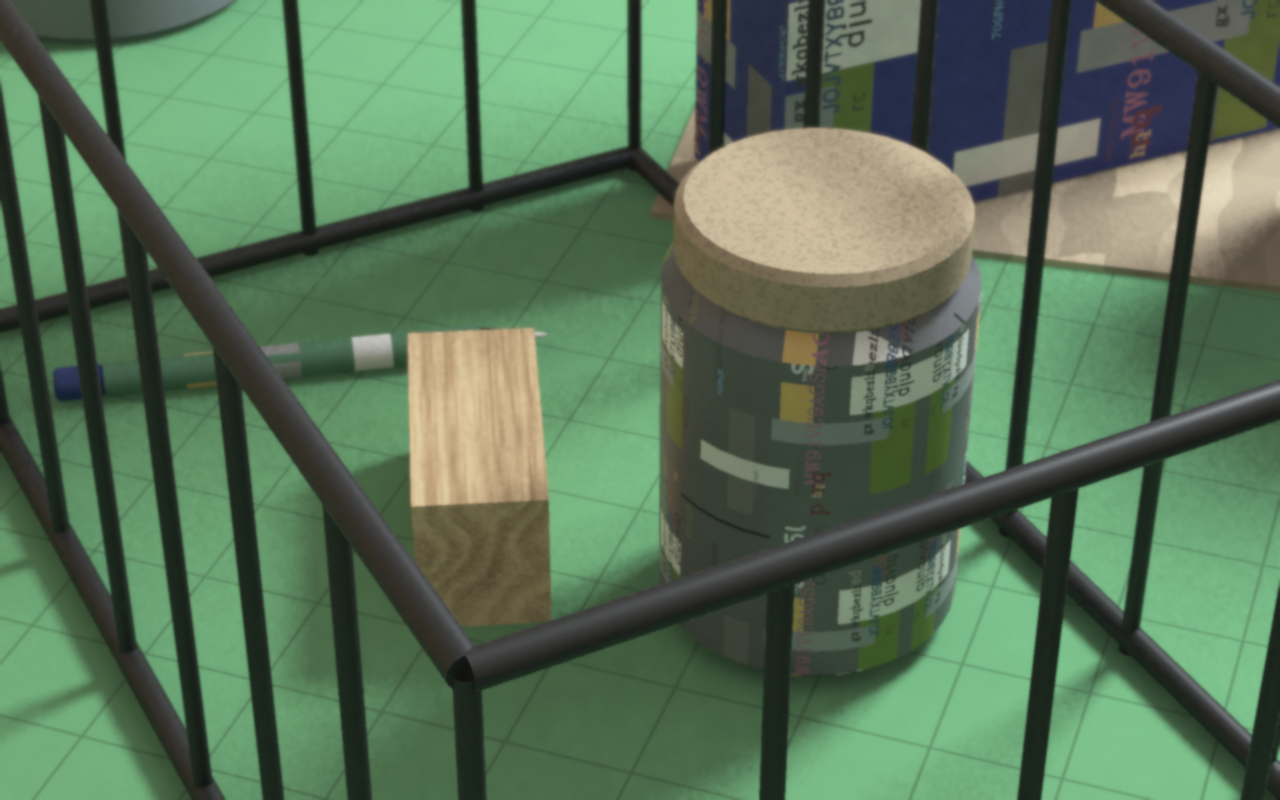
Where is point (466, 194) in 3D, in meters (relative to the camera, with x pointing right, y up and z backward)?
(-0.051, 0.060, -0.787)

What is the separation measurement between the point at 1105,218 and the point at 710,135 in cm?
12.3

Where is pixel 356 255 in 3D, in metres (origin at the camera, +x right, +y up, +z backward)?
(-0.082, 0.042, -0.773)

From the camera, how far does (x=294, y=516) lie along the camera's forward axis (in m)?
0.673

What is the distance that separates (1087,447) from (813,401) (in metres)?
0.147

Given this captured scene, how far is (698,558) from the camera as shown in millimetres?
610

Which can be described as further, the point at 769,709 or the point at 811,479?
the point at 811,479

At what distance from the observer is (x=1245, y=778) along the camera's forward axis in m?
0.499

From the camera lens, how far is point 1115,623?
0.629m

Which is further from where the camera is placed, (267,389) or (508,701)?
(508,701)

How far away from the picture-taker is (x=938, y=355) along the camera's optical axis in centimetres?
57.5

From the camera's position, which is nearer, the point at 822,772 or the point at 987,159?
the point at 822,772

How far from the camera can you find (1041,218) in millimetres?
612

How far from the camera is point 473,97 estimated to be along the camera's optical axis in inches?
30.31

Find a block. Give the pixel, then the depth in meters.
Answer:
(480, 474), 0.626 meters

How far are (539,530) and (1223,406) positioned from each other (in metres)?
0.223

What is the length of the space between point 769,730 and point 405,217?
381 mm

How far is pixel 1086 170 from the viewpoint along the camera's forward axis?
0.803 m
